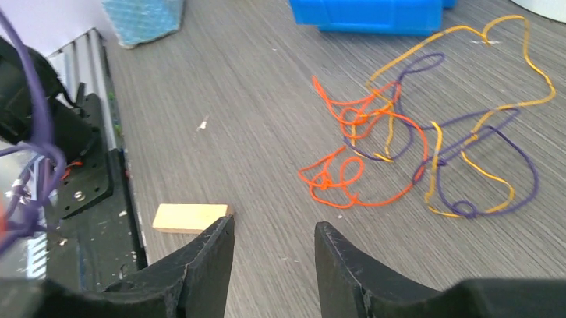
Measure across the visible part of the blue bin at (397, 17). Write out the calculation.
Physical span ≈ 15.0 cm
Opposite edges: (294, 17), (441, 17)
Span in the image = 441 - 294 = 147 px
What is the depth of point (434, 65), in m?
0.32
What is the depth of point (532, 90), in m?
0.27
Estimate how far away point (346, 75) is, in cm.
34.6
